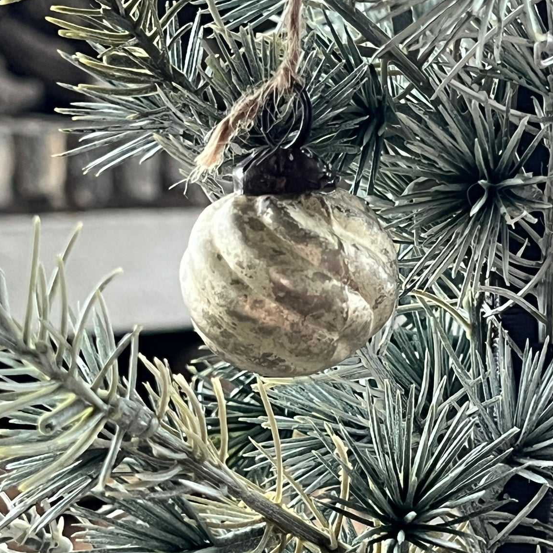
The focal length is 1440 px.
A gripper closing on the mercury glass ball ornament at 287,267 needs an opening of about 1.2 inches.
The distance between the camera and the ornament cap at 283,173 comes out to 7.9 inches.
From one end to the other, the ornament cap at 283,173 is roughly 0.6 inches.
The estimated depth of the mercury glass ball ornament at 287,267 from the camera is 7.6 inches.
